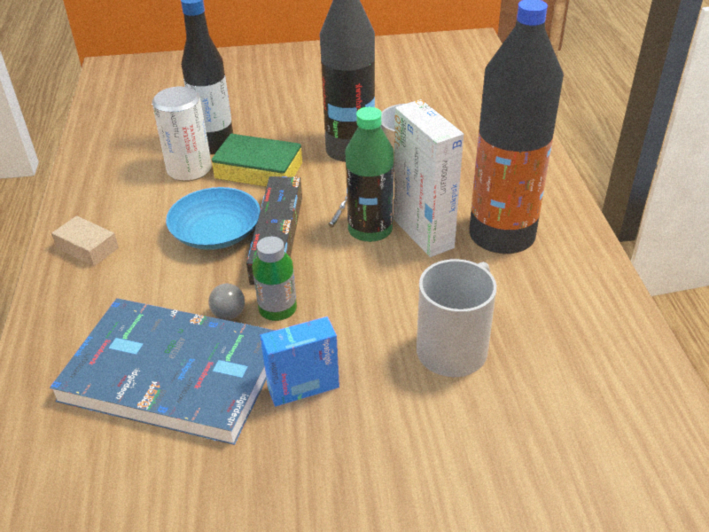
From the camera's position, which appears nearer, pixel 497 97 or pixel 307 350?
pixel 307 350

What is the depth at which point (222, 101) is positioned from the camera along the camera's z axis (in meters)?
1.148

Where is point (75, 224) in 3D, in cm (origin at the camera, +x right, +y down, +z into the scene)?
(-36.6, -5.4, 102.6)

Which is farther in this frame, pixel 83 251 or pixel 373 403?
pixel 83 251

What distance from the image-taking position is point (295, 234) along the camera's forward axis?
3.423 feet

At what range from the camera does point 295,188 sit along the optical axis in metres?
1.059

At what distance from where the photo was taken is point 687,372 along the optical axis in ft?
2.789

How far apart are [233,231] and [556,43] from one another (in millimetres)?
1363

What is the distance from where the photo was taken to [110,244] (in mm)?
1013

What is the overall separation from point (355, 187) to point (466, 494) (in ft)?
1.334

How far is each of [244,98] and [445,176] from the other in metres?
0.520

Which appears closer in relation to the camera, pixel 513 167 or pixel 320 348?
pixel 320 348

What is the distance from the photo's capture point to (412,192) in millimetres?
985

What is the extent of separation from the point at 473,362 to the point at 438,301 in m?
0.081

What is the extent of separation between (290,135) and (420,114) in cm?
34.8

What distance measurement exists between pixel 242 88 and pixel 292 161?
0.291m

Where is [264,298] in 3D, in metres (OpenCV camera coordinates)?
(-0.104, 0.037, 0.902)

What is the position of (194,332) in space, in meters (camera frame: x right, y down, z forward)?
(-0.180, 0.075, 0.878)

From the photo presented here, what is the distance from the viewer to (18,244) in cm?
250.2

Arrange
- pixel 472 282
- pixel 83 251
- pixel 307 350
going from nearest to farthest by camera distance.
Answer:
pixel 307 350
pixel 472 282
pixel 83 251

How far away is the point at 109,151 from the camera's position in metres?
1.206

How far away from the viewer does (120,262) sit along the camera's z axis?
100.9cm

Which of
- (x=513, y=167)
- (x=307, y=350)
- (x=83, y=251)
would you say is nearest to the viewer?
(x=307, y=350)
